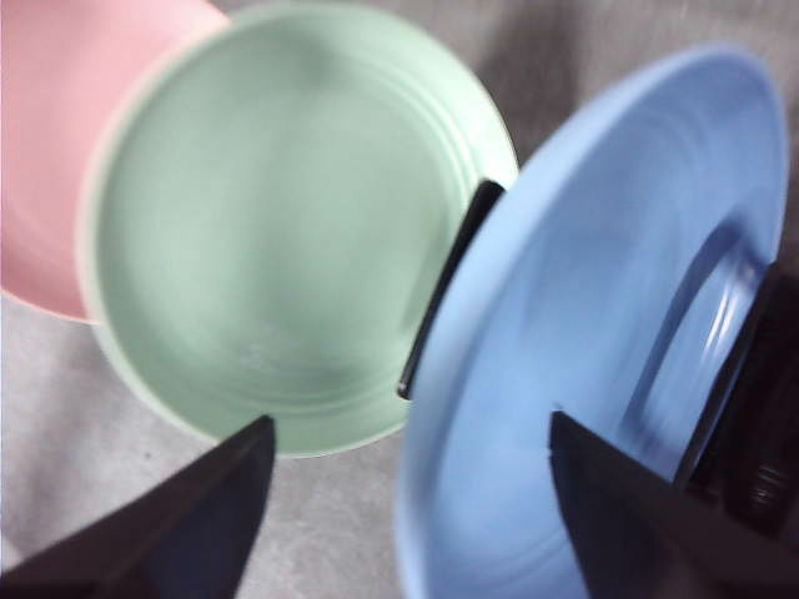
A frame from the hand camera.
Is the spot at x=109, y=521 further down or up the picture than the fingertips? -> Down.
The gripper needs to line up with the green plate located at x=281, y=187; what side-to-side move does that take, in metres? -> Left 0.059 m.
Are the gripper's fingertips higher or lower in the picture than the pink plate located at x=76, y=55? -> Lower.
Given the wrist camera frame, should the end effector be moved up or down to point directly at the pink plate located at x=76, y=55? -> Up.
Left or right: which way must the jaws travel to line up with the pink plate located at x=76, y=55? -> Left.
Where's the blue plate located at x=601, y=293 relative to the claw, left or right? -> Right.
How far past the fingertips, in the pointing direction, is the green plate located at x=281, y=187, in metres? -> ~0.156 m.
